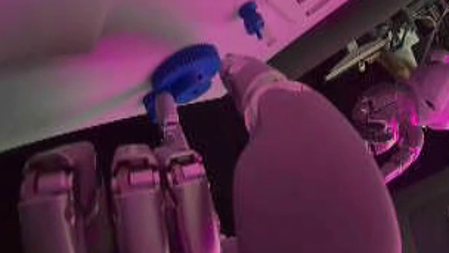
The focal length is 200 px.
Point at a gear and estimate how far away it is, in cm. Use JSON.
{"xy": [185, 74], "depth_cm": 15.1}
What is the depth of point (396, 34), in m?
1.045
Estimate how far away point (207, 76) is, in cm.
16.0
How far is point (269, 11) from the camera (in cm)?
14.8
